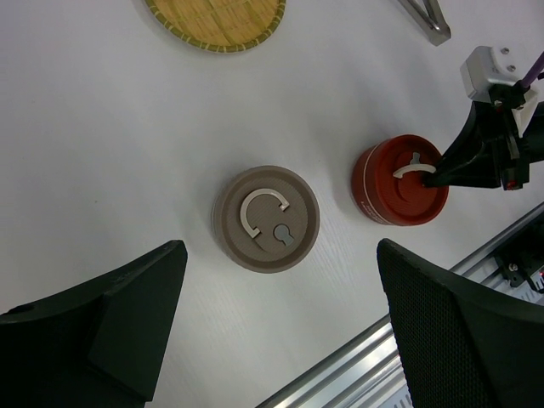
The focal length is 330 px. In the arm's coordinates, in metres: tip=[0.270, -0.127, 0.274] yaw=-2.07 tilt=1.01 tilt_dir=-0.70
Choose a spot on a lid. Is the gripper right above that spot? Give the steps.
Lid: at (267, 210)
Going straight down, the gripper lands at: (221, 244)
Error right in the image ≈ 0.047 m
Error up in the image ≈ 0.036 m
Image right, in the arm's axes = (cos(yaw), sin(yaw)) = (cos(-2.07), sin(-2.07)) = (-0.479, -0.878)
Image up, in the arm's axes = (-sin(yaw), cos(yaw)) = (0.878, -0.479)
Move = error right · image right + error up · image up = 0.047 · (-0.479, -0.878) + 0.036 · (0.878, -0.479) = (0.009, -0.059) m
Target = tip + move = (0.270, -0.127) + (0.009, -0.059) = (0.279, -0.186) m
Distance to move = √(0.009² + (-0.059)²) = 0.060 m
Lined up (within 0.02 m)? 0.060 ≥ 0.02, so no
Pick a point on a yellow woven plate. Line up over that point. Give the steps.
Yellow woven plate: at (218, 25)
Going straight down, the gripper lands at: (221, 244)
Error right in the image ≈ -0.005 m
Error up in the image ≈ 0.264 m
Image right, in the arm's axes = (cos(yaw), sin(yaw)) = (cos(-2.07), sin(-2.07)) = (-0.479, -0.878)
Image up, in the arm's axes = (-sin(yaw), cos(yaw)) = (0.878, -0.479)
Move = error right · image right + error up · image up = -0.005 · (-0.479, -0.878) + 0.264 · (0.878, -0.479) = (0.234, -0.122) m
Target = tip + move = (0.270, -0.127) + (0.234, -0.122) = (0.504, -0.249) m
Distance to move = √(0.234² + (-0.122)²) = 0.264 m
Lined up to begin with (within 0.02 m)? 0.264 ≥ 0.02, so no
